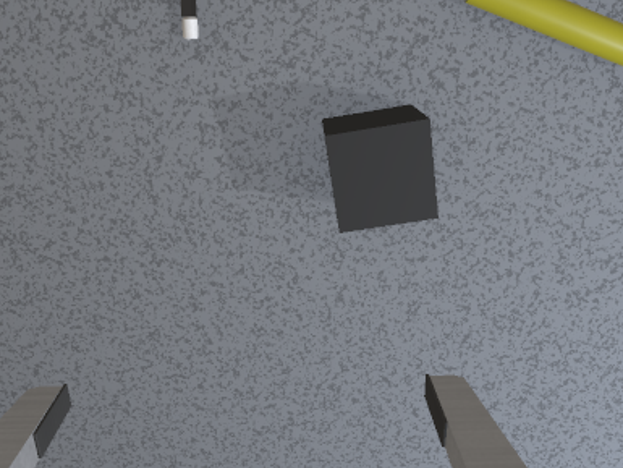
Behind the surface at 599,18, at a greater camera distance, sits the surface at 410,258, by 55 millimetres.
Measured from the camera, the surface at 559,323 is 317 millimetres away.
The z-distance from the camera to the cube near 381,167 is 238 millimetres.
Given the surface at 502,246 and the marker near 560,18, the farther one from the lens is the surface at 502,246.
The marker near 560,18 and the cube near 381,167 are 103 millimetres apart.
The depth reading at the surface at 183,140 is 278 millimetres.
